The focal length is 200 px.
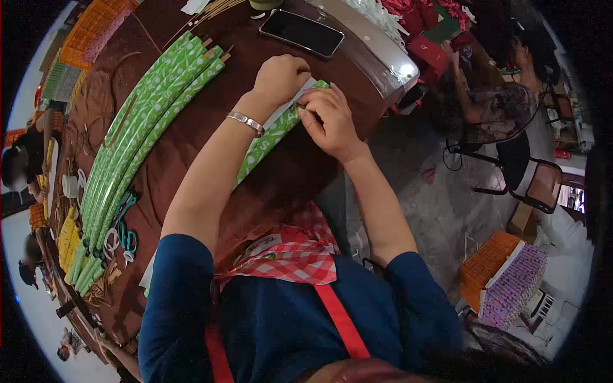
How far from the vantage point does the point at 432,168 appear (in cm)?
103.2

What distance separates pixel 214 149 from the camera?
223 mm

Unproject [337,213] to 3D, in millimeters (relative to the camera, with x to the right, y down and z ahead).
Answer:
(98, 50, 512)

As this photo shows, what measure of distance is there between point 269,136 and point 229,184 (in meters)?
0.106

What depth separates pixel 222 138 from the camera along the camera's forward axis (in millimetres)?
232

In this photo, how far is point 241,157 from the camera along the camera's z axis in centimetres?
27.1

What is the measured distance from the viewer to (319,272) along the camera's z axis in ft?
0.794

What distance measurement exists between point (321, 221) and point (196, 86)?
1.393 ft

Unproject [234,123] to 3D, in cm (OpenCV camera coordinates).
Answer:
(-9.1, -9.8, 24.5)

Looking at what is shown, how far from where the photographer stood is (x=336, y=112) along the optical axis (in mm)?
262

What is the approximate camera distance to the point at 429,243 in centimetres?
115.5

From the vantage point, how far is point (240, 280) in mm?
218

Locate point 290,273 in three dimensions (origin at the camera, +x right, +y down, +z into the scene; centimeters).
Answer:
(-1.2, 9.7, 22.9)

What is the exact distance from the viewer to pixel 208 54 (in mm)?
276
